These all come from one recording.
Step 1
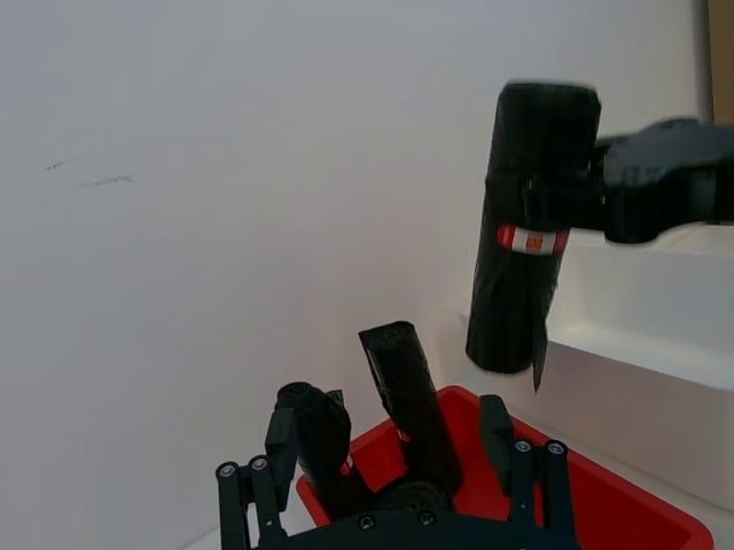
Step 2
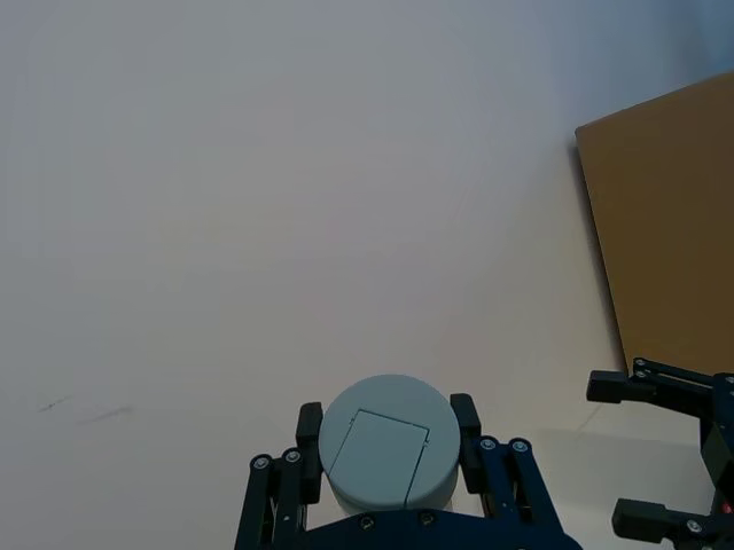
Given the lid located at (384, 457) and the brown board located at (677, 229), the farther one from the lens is the brown board.
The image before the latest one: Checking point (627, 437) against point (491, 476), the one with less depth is point (627, 437).
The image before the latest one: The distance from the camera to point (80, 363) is 0.39 m.
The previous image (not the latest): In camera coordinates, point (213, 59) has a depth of 0.40 m.
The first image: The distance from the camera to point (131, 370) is 0.41 m.
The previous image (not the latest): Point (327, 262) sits 0.48 m from the camera.
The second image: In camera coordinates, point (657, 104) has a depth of 0.75 m.
